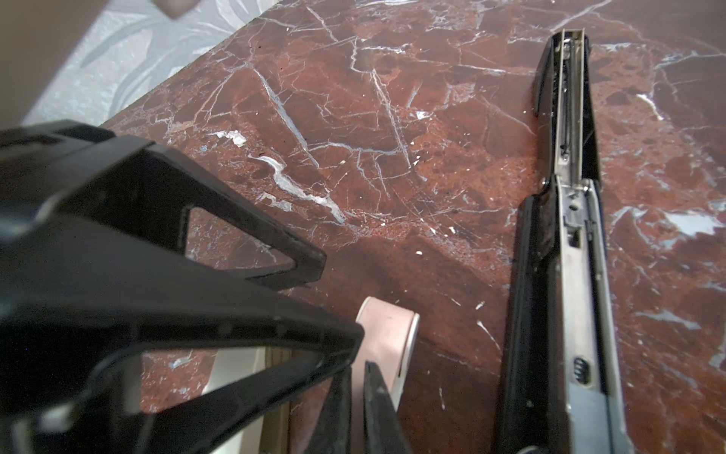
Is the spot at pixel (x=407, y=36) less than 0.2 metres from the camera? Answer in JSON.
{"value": false}

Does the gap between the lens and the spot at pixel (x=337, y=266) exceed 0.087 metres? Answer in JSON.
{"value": true}

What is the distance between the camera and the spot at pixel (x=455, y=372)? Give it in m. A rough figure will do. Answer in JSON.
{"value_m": 0.12}

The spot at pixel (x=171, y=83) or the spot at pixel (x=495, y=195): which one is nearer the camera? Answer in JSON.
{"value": "spot at pixel (x=495, y=195)"}

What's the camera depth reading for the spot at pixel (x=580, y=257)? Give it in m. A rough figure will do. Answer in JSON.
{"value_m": 0.11}

